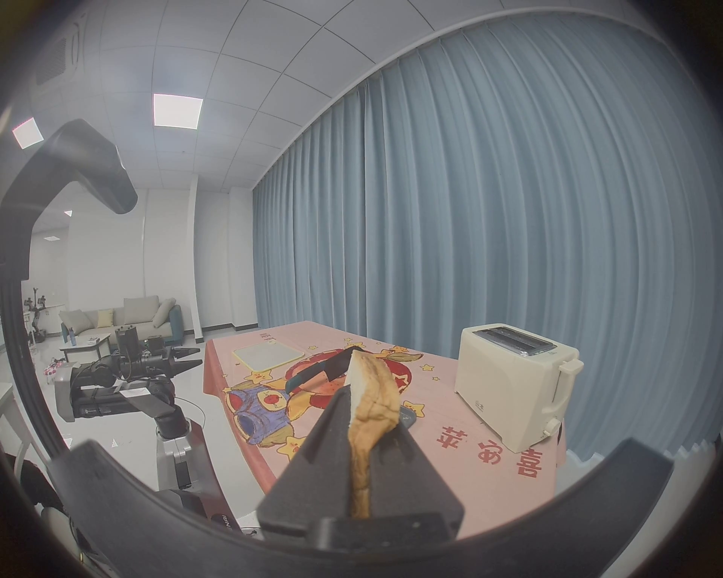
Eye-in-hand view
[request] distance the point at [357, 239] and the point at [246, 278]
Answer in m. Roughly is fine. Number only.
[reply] 3.1
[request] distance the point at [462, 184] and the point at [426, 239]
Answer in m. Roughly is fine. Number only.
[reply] 0.4
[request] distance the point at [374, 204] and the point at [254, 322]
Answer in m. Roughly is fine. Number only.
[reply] 3.5
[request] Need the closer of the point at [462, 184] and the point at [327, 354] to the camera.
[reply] point at [327, 354]
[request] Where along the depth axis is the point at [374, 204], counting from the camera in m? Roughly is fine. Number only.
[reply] 1.3
